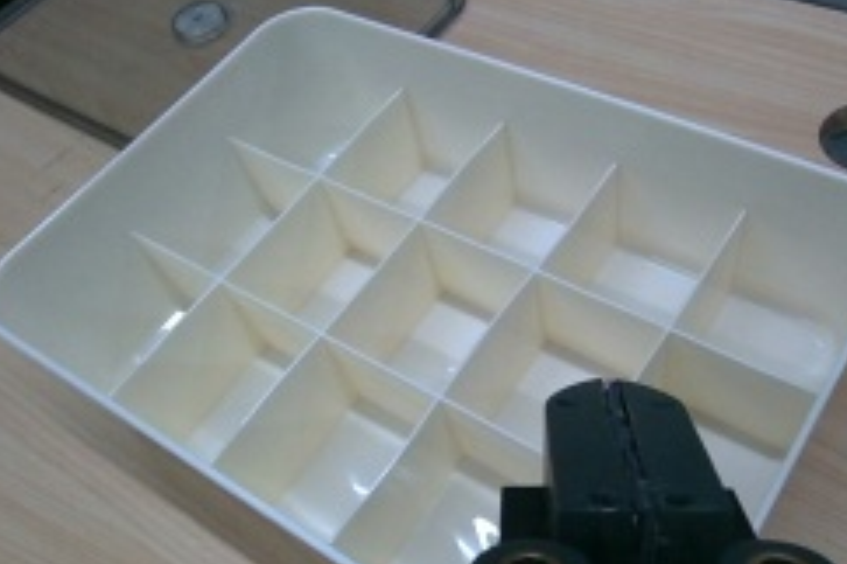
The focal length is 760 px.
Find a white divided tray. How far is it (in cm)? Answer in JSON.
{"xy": [404, 236], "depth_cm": 30.9}
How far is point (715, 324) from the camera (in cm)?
32.6
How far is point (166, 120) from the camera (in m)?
0.322
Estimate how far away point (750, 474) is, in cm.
29.2
